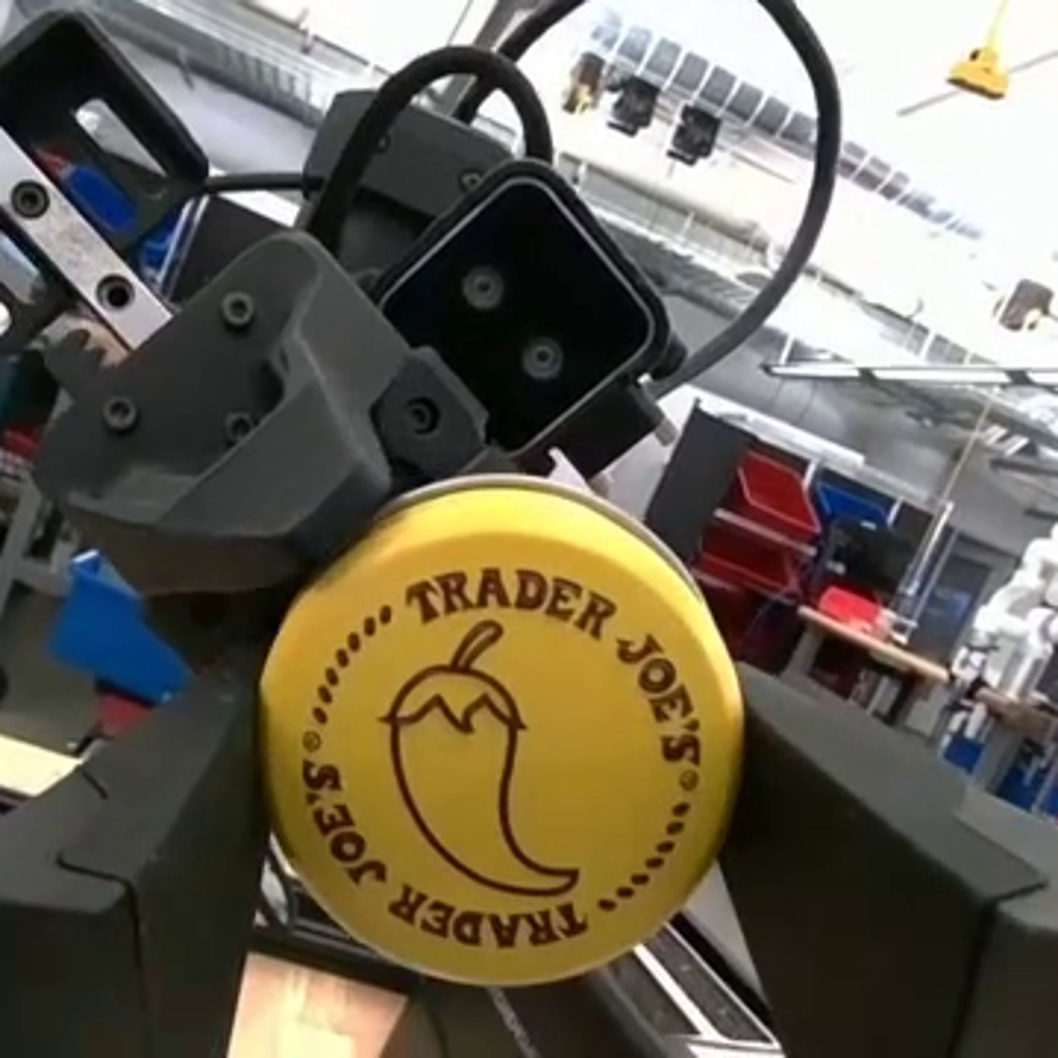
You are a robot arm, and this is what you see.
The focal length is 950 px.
What width must the gripper clear to close on the yellow lid near (x=504, y=721)? No need to be exact. -> The yellow lid near (x=504, y=721): about 47 millimeters.
In this picture, how far from the camera is the yellow lid near (x=504, y=721)? No need to be exact. -> About 87 millimeters.
